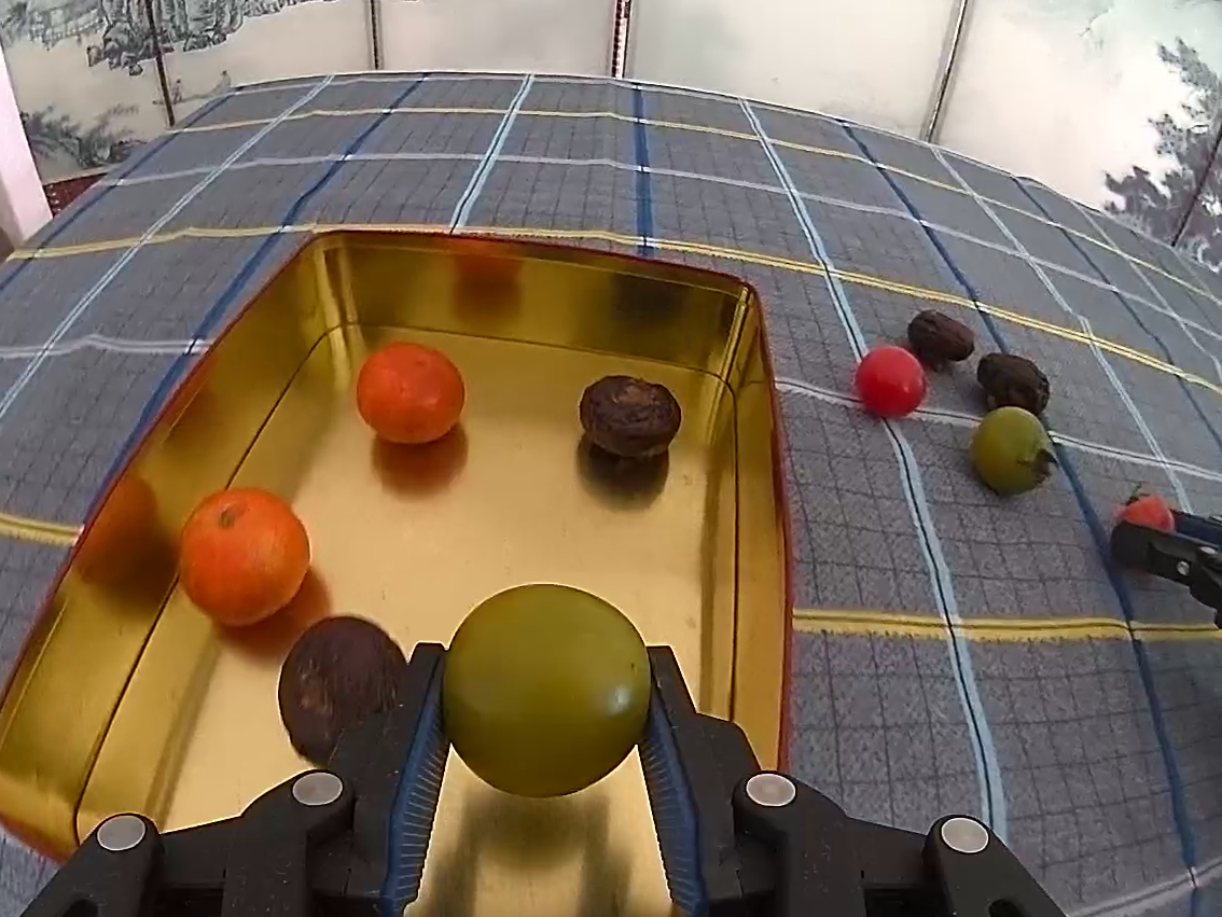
Looking at this image, is the wrinkled dark brown fruit seen at (342, 672) placed to the right or the left of the yellow-green fruit seen at (545, 686)?

left

quick depth q: does the yellow-green fruit seen at (545, 686) need to go farther from the cam or closer to the cam to get to the wrinkled dark brown fruit seen at (342, 672)?

farther

Fingers open to 1.9 cm. Is the yellow-green fruit seen at (545, 686) narrow enough for them?

no

